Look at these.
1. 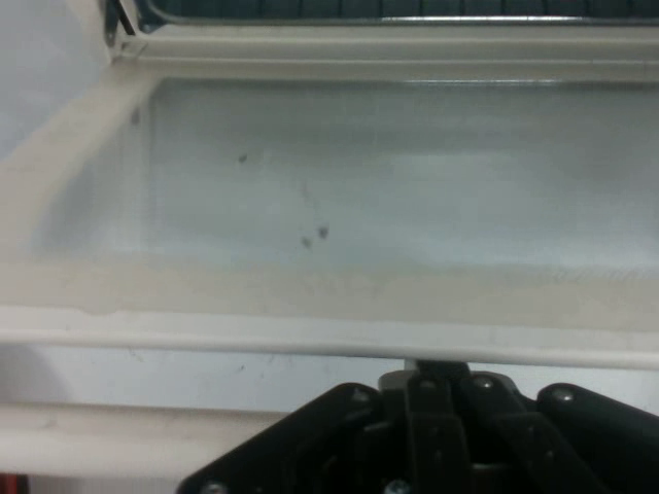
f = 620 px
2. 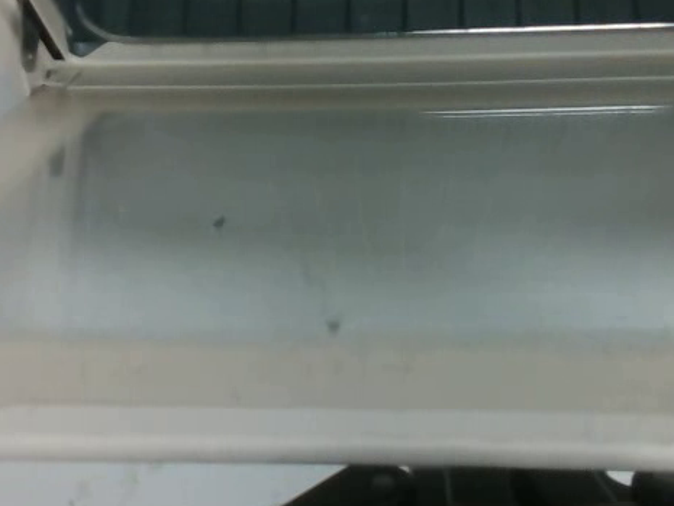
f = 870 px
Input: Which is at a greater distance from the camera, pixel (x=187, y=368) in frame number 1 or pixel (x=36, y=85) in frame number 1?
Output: pixel (x=36, y=85) in frame number 1
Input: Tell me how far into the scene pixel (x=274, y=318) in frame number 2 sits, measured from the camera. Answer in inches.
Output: 14.3 inches
